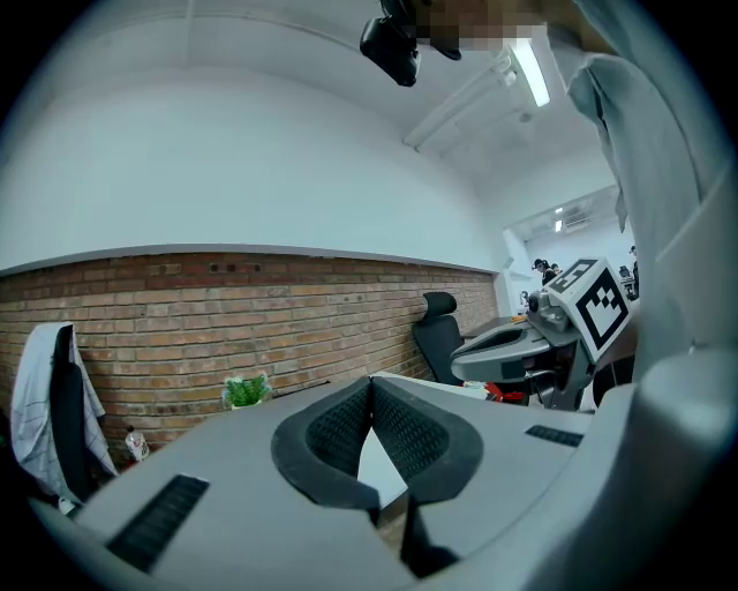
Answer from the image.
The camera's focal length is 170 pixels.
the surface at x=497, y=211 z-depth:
2.647 meters.
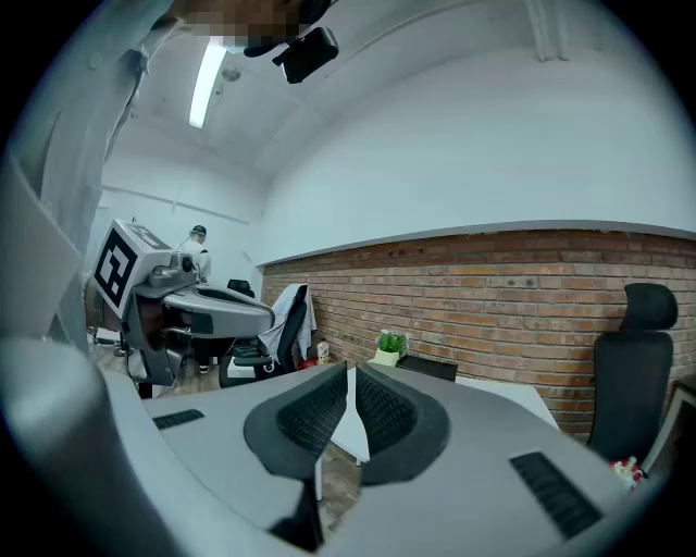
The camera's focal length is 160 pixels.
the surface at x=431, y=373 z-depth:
0.560 meters.
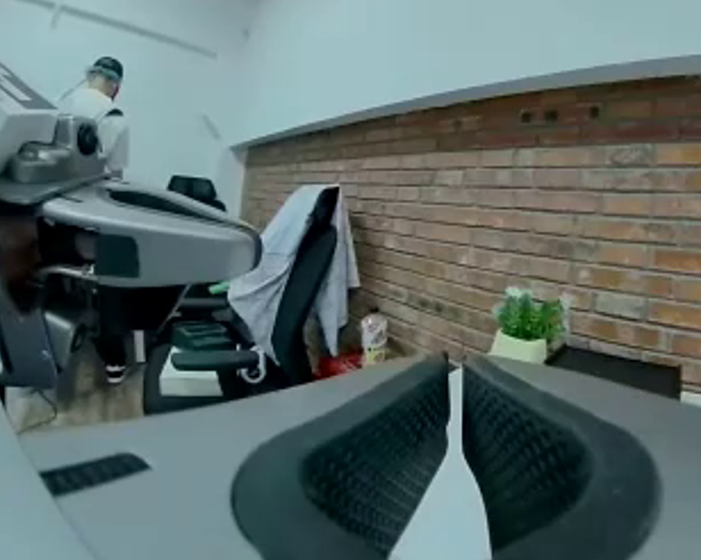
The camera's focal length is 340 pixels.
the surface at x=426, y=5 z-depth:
0.862 meters.
